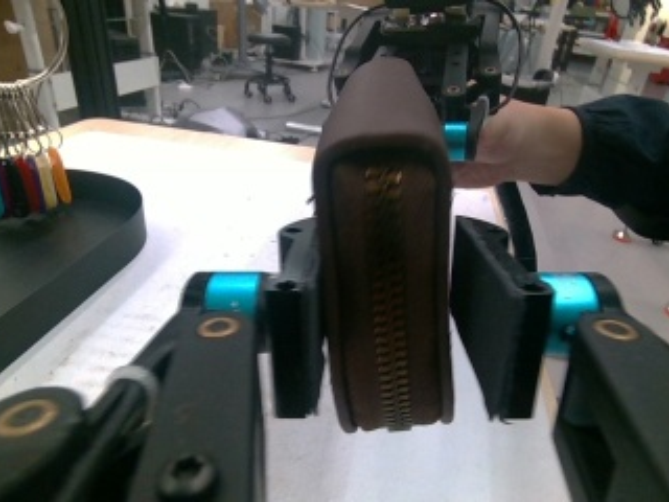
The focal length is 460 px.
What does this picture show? A gripper holds a brown zipped case above a white tabletop in a workshop, with a person's hand behind it and colourful key tags hanging on the left.
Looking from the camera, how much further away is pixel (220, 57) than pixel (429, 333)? 362.4 cm.
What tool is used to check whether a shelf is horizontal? A spirit level
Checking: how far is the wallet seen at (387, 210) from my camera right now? 7.9 cm.
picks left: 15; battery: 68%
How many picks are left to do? There are 15 picks left.
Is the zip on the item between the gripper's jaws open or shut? Shut
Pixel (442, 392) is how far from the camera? 9.2 cm.
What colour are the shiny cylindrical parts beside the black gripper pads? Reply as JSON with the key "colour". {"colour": "turquoise"}
